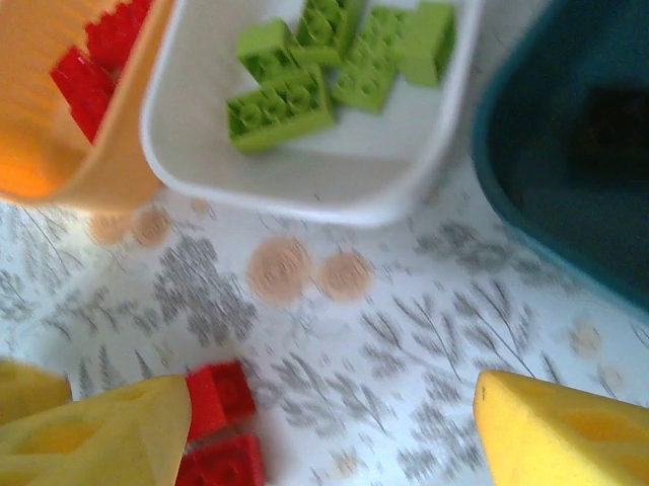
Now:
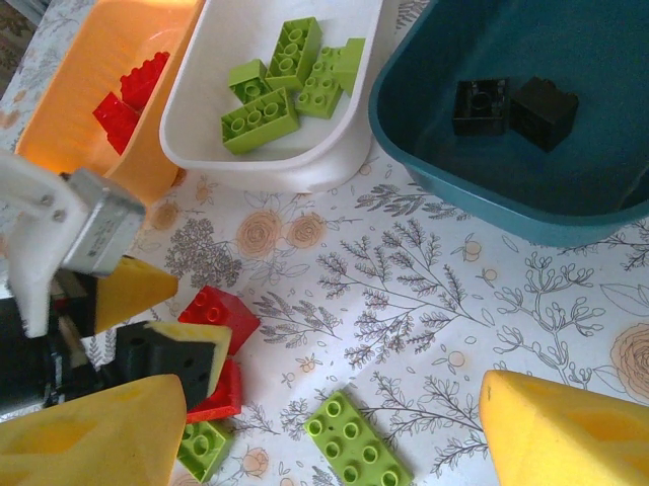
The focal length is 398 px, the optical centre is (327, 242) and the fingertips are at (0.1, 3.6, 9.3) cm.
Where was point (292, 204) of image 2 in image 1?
[325, 232]
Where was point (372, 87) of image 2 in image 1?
[482, 104]
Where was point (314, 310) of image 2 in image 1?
[356, 390]
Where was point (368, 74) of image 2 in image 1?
[469, 76]
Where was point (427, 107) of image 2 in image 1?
[533, 119]
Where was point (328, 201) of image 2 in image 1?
[375, 237]
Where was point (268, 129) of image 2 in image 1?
[293, 127]
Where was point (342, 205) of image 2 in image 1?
[395, 244]
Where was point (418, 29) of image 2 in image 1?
[562, 8]
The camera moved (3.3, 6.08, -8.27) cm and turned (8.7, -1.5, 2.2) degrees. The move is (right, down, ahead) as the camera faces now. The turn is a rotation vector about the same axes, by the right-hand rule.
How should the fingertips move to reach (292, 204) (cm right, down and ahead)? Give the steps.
Same point in image 1: (325, 232)
Lens distortion: small
Corrected for the turn = (325, 232) rotated by (-8.7, 1.5, -2.2) degrees = (336, 293)
Shift in y = 293 - 204 = 89 px
Pixels from centre = 293 - 242 = 51 px
Depth = (focal length * move down - pixels from centre * move ahead) / shift = (398 * 6.08 - 51 * (-8.27)) / 89 = (2419.84 - (-421.77)) / 89 = 2841.61 / 89 = 31.9 cm
Right of the camera = (x - centre x) * depth / focal length = (292 - 327) * 31.9 / 398 = -2.8 cm
Down from the camera = (y - centre y) * depth / focal length = (204 - 242) * 31.9 / 398 = -3.0 cm
Offset = (right, down, depth) - fingertips = (-2.8, -3.0, 31.9) - (0.1, 3.6, 9.3) = (-2.9, -6.6, 22.6) cm
Between the fingers? no
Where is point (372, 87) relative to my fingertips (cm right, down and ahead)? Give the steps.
Same point in image 1: (482, 104)
Lens distortion: small
Corrected for the turn = (482, 104) rotated by (-8.7, 1.5, -2.2) degrees = (483, 162)
Shift in x = 483 - 372 = 111 px
Pixels from centre = 483 - 327 = 156 px
Depth = (focal length * move right - pixels from centre * move ahead) / shift = (398 * 3.3 - 156 * (-8.27)) / 111 = (1313.4 - (-1290.12)) / 111 = 2603.52 / 111 = 23.5 cm
Right of the camera = (x - centre x) * depth / focal length = (372 - 327) * 23.5 / 398 = 2.7 cm
Down from the camera = (y - centre y) * depth / focal length = (87 - 242) * 23.5 / 398 = -9.2 cm
Offset = (right, down, depth) - fingertips = (2.7, -9.2, 23.5) - (0.1, 3.6, 9.3) = (2.6, -12.8, 14.2) cm
Between the fingers? no
